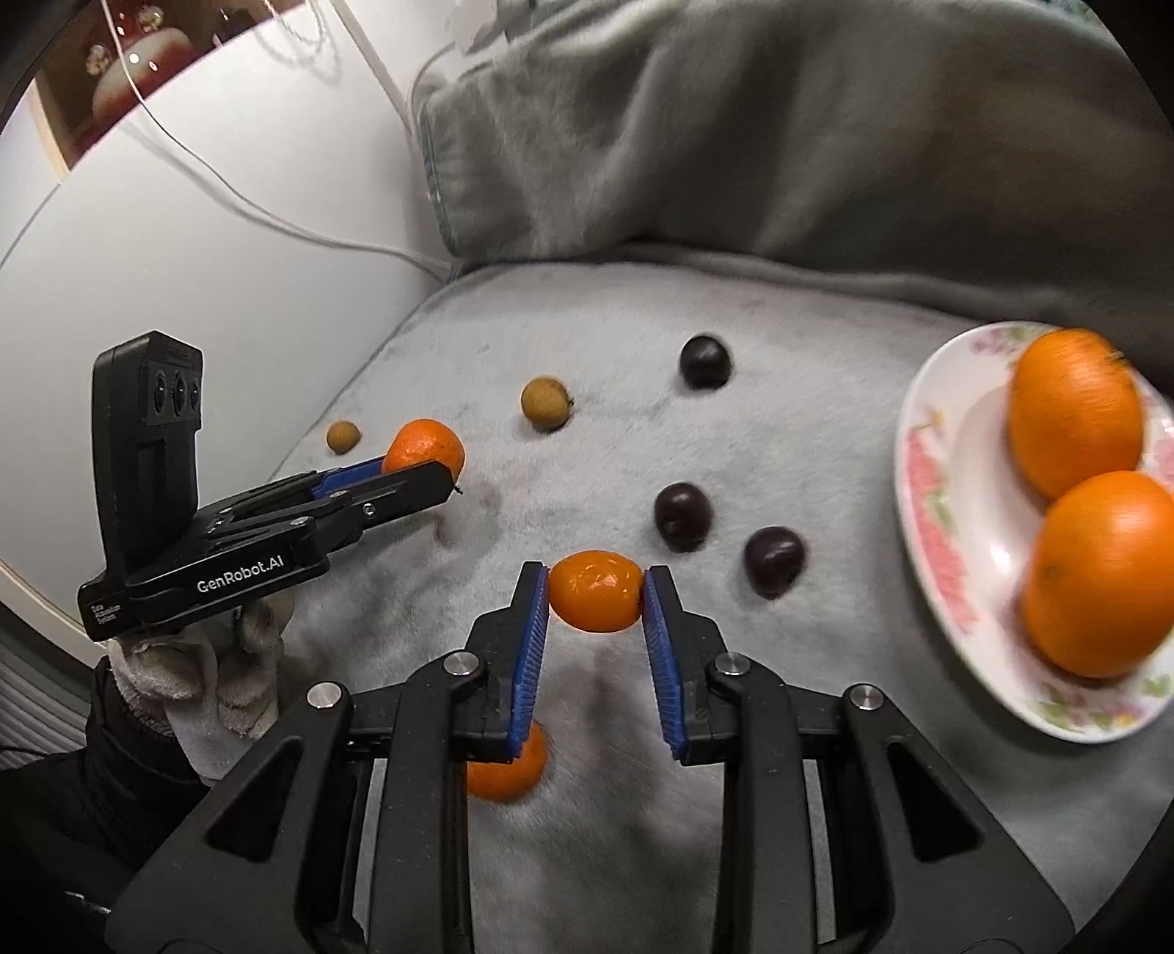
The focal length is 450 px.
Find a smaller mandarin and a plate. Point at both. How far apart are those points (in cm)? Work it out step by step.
Smaller mandarin: pixel (593, 584), depth ≈ 11.7 cm
Plate: pixel (972, 521), depth ≈ 12.1 cm
Difference across the image ≈ 14.0 cm
Depth difference = 12.1 - 11.7 = 0.4 cm
Distance = sqrt(difference across the image^2 + depth difference^2) = sqrt(14.0^2 + 0.4^2) = 14.0 cm
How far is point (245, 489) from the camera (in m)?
0.343
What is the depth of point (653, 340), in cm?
26.0
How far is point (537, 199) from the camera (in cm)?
33.0
